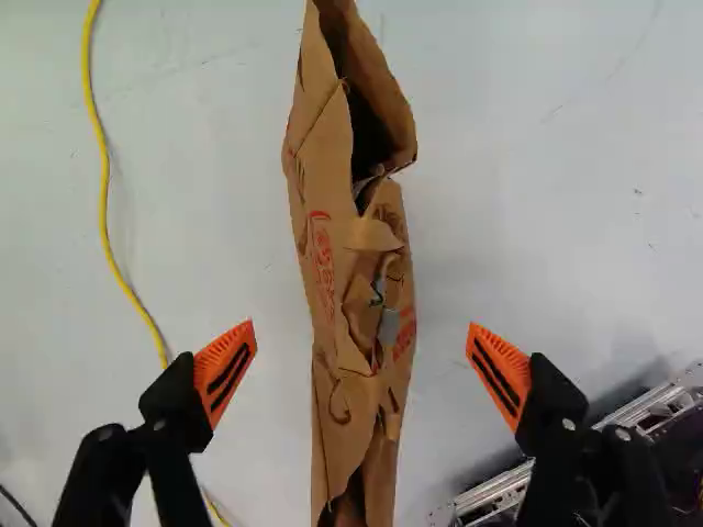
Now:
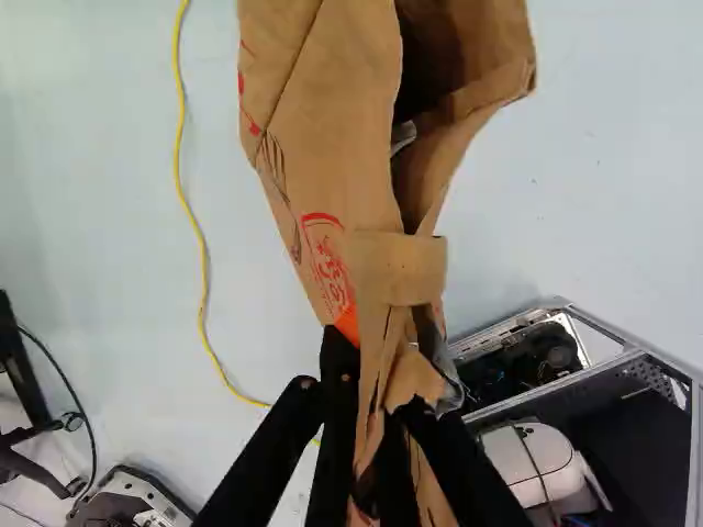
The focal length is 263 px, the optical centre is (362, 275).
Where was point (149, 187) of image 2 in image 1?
[79, 273]
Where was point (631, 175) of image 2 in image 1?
out of view
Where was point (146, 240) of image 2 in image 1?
[87, 345]
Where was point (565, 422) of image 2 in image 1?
out of view
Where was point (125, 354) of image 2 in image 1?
hidden
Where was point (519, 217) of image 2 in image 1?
[622, 249]
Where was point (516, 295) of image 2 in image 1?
[629, 361]
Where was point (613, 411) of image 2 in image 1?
out of view
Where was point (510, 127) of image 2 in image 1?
[593, 119]
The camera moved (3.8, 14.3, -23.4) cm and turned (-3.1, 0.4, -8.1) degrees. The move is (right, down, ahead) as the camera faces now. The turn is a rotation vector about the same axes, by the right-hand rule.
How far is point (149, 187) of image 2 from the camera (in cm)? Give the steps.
Match in image 1: (79, 273)
Lens distortion: too large to triangulate
Depth by eye: about 76.1 cm
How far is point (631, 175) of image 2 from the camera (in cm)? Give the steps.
Match in image 1: out of view, so can't triangulate
Depth by eye: about 61.9 cm
